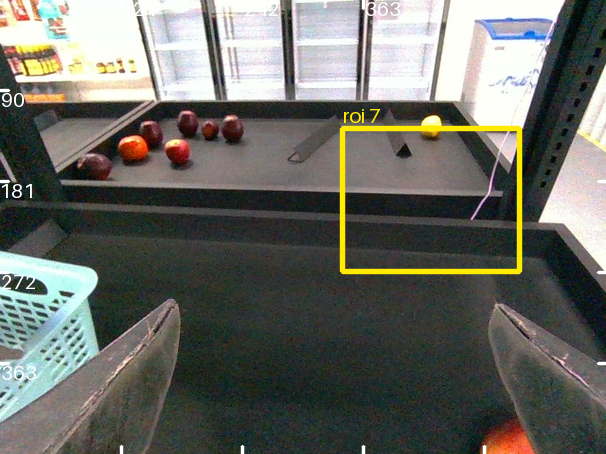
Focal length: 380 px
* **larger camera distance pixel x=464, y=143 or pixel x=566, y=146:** pixel x=464, y=143
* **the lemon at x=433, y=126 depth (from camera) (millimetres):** 1251
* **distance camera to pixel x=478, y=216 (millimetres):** 812
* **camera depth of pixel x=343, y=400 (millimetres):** 510
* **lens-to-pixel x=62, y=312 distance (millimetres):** 414
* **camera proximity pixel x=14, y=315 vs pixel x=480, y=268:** pixel x=14, y=315
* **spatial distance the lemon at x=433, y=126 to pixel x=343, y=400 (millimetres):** 1015
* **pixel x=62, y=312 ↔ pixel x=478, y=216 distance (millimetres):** 768
